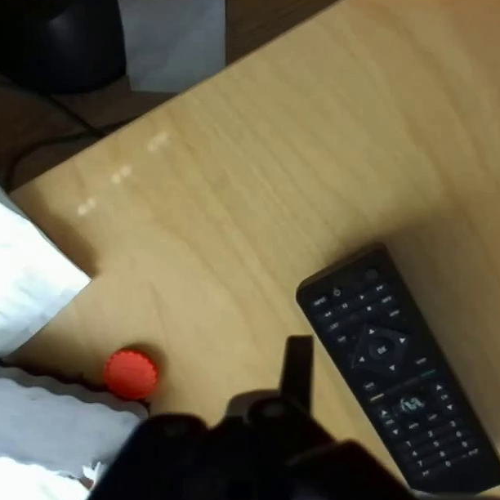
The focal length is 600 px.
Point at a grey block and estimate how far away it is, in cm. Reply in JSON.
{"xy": [42, 418], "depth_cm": 34.9}
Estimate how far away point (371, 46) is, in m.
0.30
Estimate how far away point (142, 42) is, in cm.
95.4
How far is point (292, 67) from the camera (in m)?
0.30
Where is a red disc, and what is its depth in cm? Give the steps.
Position in the image: (131, 374)
Edge pixels: (104, 367), (157, 381)
Apparent size = √((157 − 104)² + (381 − 367)²) = 55 px
Real size ≈ 3.3 cm
Distance = focal length × real size ÷ apparent size = 600 × 3.3 ÷ 55 = 36.0 cm
